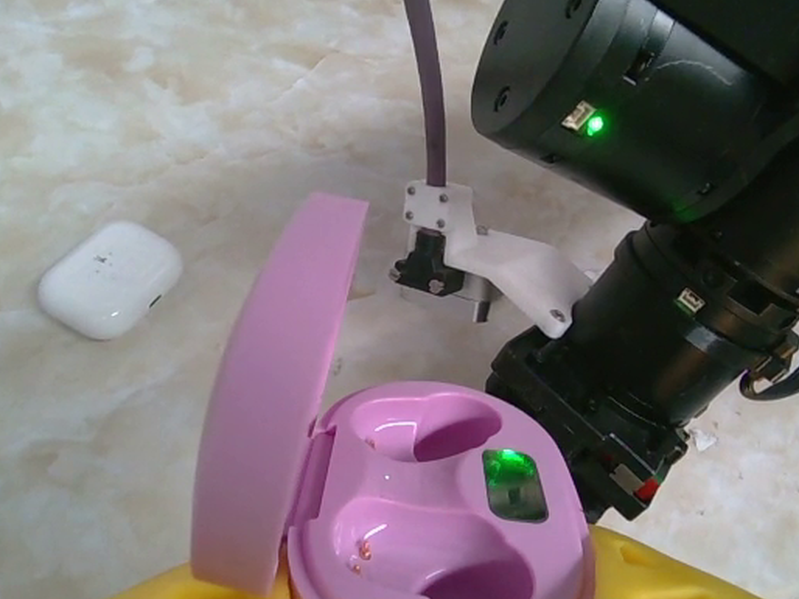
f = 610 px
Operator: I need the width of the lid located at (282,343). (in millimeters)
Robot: 10mm wide.
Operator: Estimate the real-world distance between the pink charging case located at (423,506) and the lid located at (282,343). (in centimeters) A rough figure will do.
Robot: The distance is about 3cm.
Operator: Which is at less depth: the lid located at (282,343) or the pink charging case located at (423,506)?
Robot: That would be the lid.
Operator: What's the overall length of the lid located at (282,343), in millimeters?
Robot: My estimate is 48mm.
